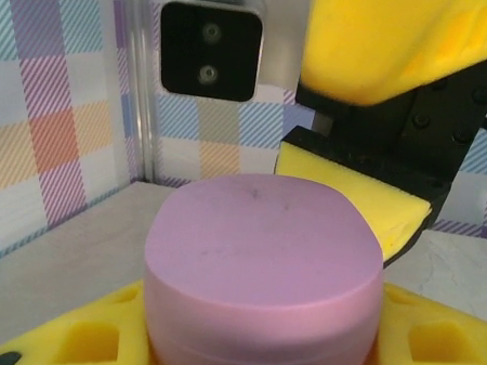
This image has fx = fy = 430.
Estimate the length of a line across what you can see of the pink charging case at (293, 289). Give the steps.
True size ≈ 3.4 cm
Edge pixels: (144, 289), (381, 289)
Size in the image = 381 - 144 = 237 px
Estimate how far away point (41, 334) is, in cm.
6.5
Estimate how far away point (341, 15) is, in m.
0.082
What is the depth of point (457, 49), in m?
0.088
